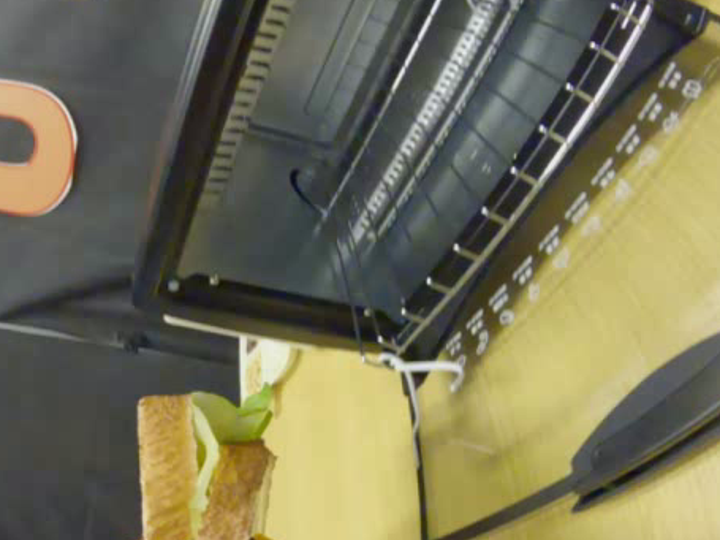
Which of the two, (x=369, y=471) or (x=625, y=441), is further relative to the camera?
(x=369, y=471)

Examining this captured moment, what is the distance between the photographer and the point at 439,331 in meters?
0.326

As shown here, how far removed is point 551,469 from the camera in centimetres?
22.1

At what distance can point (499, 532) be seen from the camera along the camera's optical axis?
23.3cm

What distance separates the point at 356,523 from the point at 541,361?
0.212 metres

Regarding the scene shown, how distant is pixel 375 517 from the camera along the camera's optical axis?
328 millimetres

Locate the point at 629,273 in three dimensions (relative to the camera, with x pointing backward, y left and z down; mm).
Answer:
(-215, -130, -4)

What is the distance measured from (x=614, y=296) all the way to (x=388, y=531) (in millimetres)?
232

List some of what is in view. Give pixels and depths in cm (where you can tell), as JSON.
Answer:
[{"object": "black toaster oven", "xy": [421, 60]}, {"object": "sandwich", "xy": [206, 507], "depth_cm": 11.0}, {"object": "dark handle", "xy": [700, 401]}, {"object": "wire rack", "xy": [516, 143]}]

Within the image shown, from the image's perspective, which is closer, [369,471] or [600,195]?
[600,195]

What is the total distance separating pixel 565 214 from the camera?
25.7 centimetres

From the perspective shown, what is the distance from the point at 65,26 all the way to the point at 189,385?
0.768m

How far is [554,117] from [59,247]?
778 millimetres

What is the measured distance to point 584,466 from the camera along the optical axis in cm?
20.4

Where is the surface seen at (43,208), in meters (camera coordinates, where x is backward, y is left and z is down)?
(-0.692, 0.488, -0.129)

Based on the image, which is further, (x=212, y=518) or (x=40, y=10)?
(x=40, y=10)

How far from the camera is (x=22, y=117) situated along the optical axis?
59.6 cm

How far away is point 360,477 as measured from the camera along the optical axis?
1.190ft
